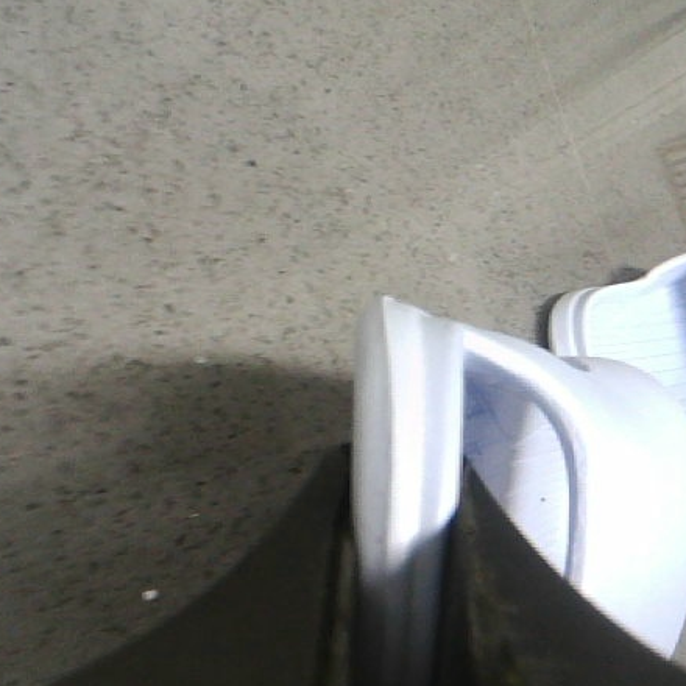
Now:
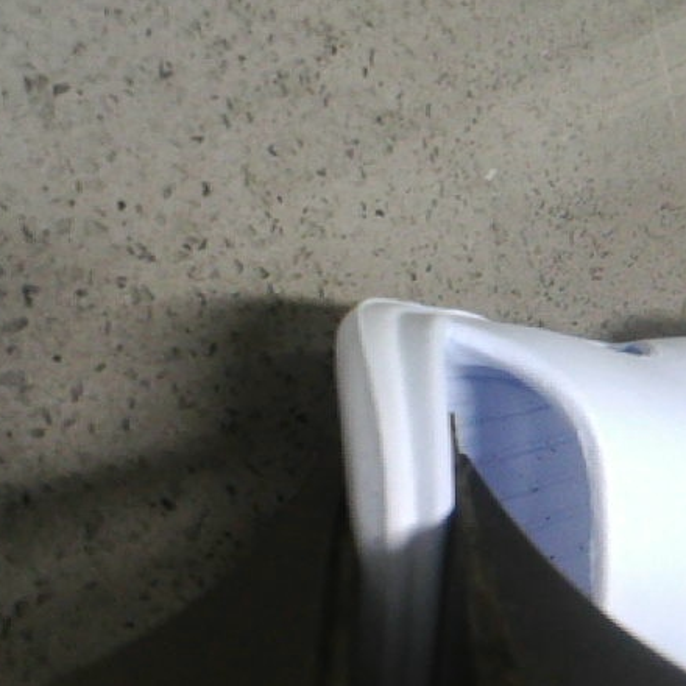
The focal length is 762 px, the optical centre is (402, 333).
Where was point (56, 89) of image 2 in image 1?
[212, 261]
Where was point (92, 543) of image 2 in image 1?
[269, 489]
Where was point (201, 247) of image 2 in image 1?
[292, 331]
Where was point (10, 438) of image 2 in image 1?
[224, 439]
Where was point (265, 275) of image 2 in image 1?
[327, 341]
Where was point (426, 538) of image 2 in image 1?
moved
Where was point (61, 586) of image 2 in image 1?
[259, 510]
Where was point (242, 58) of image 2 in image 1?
[295, 221]
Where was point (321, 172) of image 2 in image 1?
[348, 277]
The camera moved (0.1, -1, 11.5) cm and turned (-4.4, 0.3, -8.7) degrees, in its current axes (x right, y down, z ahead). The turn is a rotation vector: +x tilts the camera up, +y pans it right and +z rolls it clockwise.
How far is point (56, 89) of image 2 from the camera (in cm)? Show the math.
In image 1: (212, 261)
Lens distortion: small
With the camera's turn undone = (212, 261) rotated by (4.4, -0.3, 8.7) degrees = (223, 173)
Shift in x = 223 - 56 = 167 px
Pixels from centre = 223 - 402 = -179 px
Depth = (focal length * move right - pixels from centre * move ahead) / shift = (762 * 0.1 - (-179) * 11.5) / 167 = (76.2 - (-2058.5)) / 167 = 2134.7 / 167 = 12.8 cm
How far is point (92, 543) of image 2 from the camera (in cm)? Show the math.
In image 1: (269, 489)
Lens distortion: small
With the camera's turn undone = (269, 489) rotated by (4.4, -0.3, 8.7) degrees = (249, 407)
Shift in x = 249 - 92 = 157 px
Pixels from centre = 249 - 402 = -153 px
Depth = (focal length * move right - pixels from centre * move ahead) / shift = (762 * 0.1 - (-153) * 11.5) / 157 = (76.2 - (-1759.5)) / 157 = 1835.7 / 157 = 11.7 cm
